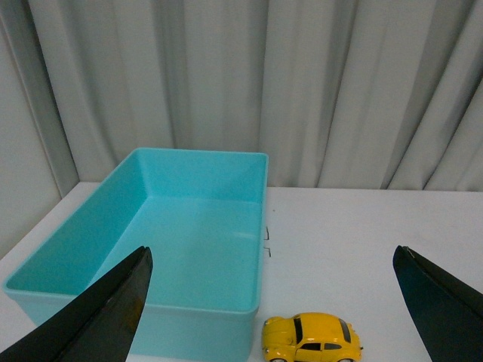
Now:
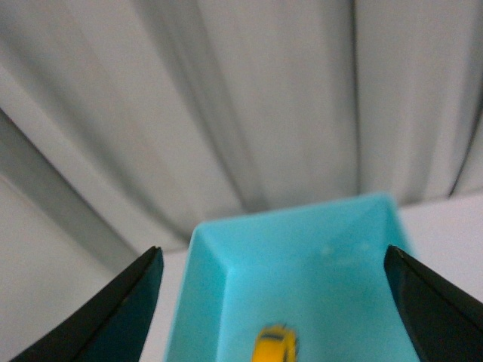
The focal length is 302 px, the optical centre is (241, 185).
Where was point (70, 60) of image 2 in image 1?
[96, 3]
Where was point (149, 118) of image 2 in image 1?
[131, 56]
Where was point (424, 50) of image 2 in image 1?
[298, 69]
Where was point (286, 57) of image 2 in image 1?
[224, 48]
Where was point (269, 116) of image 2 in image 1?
[207, 83]
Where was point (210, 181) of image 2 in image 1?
[156, 119]
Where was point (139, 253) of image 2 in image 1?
[79, 175]
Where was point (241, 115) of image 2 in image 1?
[189, 77]
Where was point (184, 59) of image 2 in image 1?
[165, 29]
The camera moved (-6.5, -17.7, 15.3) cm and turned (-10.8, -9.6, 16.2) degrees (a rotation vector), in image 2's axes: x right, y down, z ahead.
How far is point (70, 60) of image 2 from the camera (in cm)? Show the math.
Match in image 1: (96, 3)
Lens distortion: small
With the camera's turn undone = (96, 3) rotated by (10.8, 9.6, -16.2) degrees = (86, -19)
Parallax in y = -19 − 60 = -79 px
Pixels from centre = -19 − 185 = -204 px
Depth = (focal length × move down − pixels from centre × move ahead) / parallax = (302 × (-17.7) − (-204) × 15.3) / (-79) = (-5345.4 − (-3121.2)) / (-79) = -2224.2 / (-79) = 28.2 cm
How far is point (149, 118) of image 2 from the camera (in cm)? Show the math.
Match in image 1: (131, 56)
Lens distortion: small
With the camera's turn undone = (131, 56) rotated by (10.8, 9.6, -16.2) degrees = (138, 24)
Parallax in y = 24 − 118 = -94 px
Pixels from centre = 24 − 185 = -161 px
Depth = (focal length × move down − pixels from centre × move ahead) / parallax = (302 × (-17.7) − (-161) × 15.3) / (-94) = (-5345.4 − (-2463.3)) / (-94) = -2882.1 / (-94) = 30.7 cm
